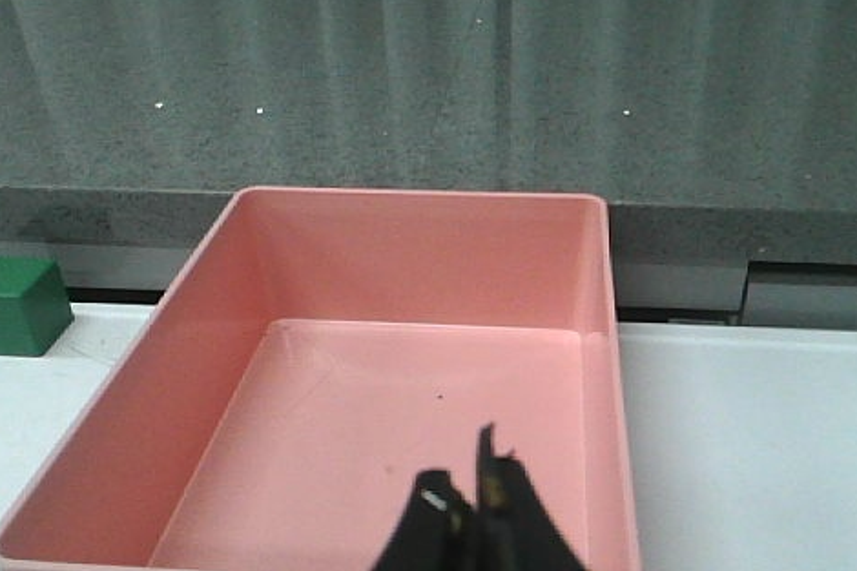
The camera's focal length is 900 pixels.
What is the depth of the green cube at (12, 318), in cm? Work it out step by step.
Real size: about 6.6 cm
Opposite edges: (12, 258), (12, 354)
Apparent size = 354 - 258 = 96 px
Depth = focal length * real size / apparent size = 900 * 6.6 / 96 = 61.9 cm
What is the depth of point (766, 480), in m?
0.496
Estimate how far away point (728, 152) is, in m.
0.650
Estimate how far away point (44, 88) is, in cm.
78.6
